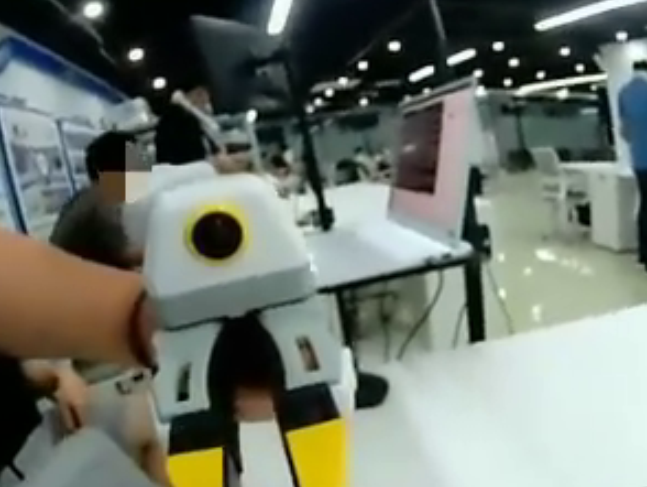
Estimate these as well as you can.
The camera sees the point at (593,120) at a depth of 5.09 meters.
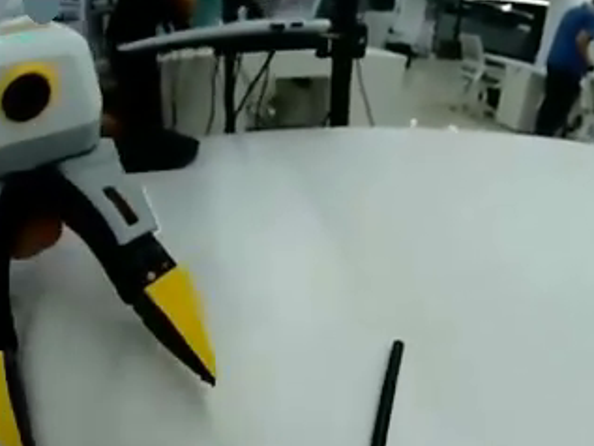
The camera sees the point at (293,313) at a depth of 0.23 meters.
